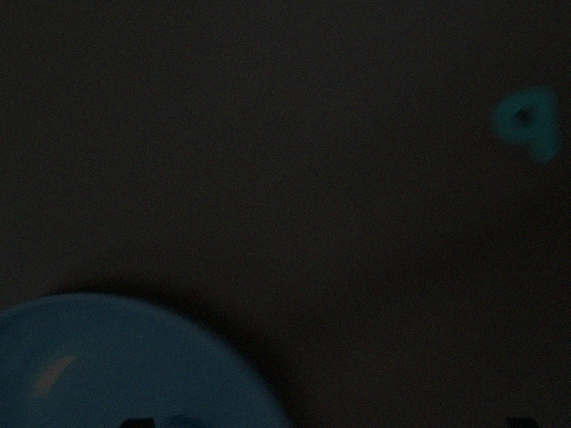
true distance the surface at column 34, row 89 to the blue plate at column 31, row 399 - 0.171 metres
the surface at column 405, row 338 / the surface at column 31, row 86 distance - 0.222 metres
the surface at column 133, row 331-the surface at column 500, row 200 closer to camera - The surface at column 500, row 200
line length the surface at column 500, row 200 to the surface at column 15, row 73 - 0.241 metres
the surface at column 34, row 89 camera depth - 0.305 metres
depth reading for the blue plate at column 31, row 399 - 0.350 metres
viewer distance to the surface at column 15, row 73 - 0.305 metres
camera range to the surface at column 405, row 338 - 0.294 metres
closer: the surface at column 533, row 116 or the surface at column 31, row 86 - The surface at column 533, row 116
